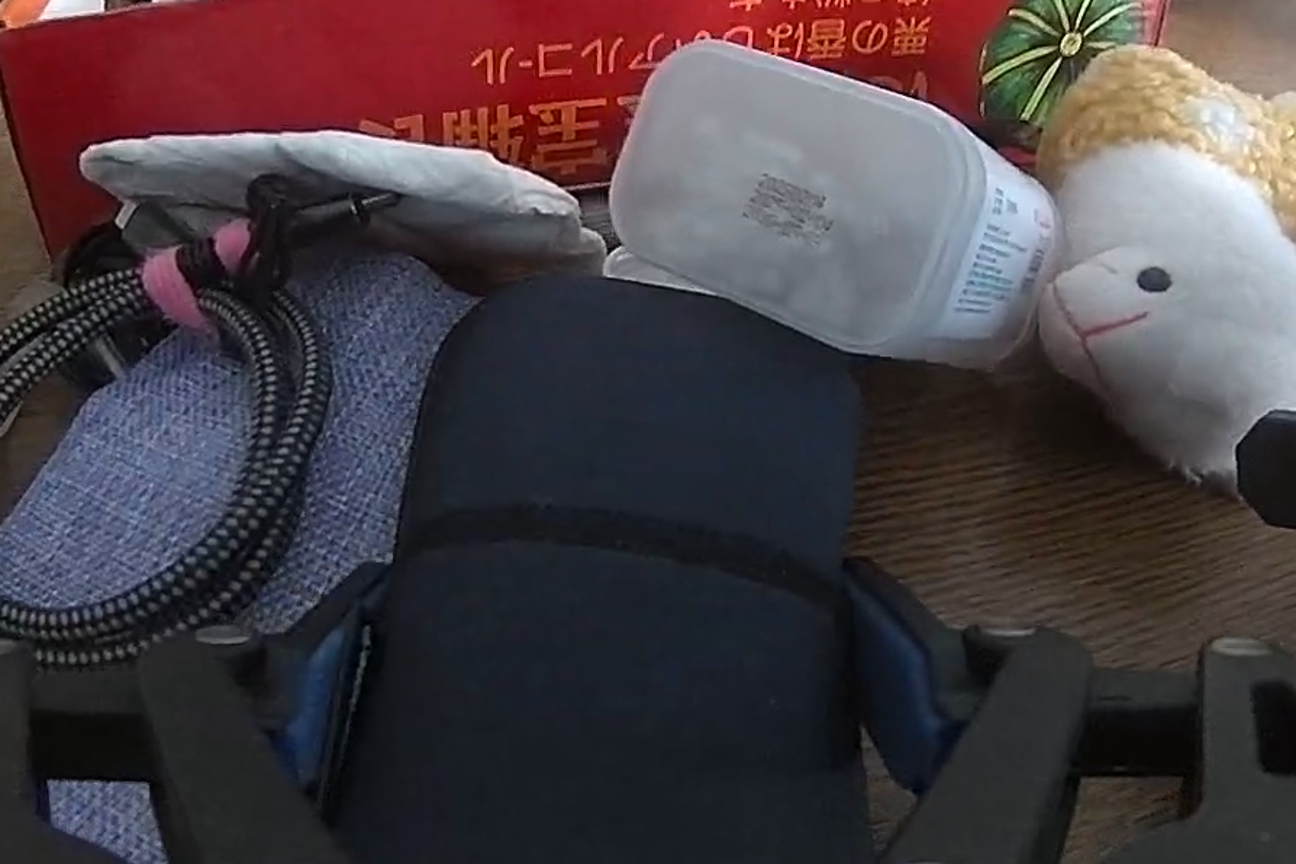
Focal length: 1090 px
Query: With the camera looking straight north, which compass direction, west or east, leads from the flat grey packet located at (432, 181) toward the translucent plastic bottle located at (828, 218)?
Result: east
Query: If the picture were reflected across its vertical centre line, is the translucent plastic bottle located at (828, 218) then to the left or right of the dark navy pouch?
Result: left
